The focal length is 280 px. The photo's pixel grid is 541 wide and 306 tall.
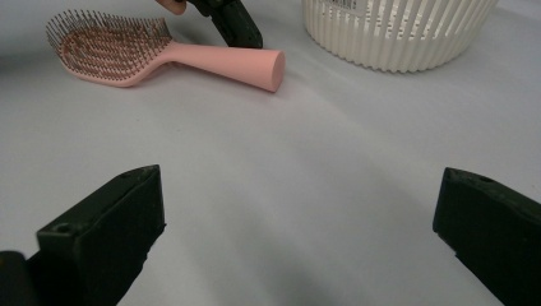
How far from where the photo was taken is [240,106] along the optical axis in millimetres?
216

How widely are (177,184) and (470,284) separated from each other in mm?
168

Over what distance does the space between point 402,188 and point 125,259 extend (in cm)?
14.6

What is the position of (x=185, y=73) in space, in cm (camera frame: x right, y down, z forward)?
(-7.6, -7.2, 24.9)

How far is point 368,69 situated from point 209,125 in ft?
0.441

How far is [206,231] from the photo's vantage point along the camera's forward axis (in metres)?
0.159

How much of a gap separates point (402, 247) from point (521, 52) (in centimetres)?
19.7

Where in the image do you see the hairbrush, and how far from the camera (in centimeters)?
(114, 49), 25.6 centimeters

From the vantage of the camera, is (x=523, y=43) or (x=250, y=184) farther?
(x=523, y=43)

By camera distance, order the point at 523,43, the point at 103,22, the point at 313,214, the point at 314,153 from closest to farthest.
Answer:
the point at 313,214
the point at 314,153
the point at 523,43
the point at 103,22

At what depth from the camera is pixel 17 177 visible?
0.654ft

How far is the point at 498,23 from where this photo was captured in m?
0.242

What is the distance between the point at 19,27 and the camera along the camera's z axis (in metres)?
0.336

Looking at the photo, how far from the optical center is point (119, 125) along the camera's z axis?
21.9 cm

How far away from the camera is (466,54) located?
22.3 cm

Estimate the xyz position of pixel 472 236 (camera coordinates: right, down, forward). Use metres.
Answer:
(0.056, 0.023, 0.077)

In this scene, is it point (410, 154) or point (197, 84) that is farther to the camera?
point (197, 84)

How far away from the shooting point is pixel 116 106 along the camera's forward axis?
0.766 ft
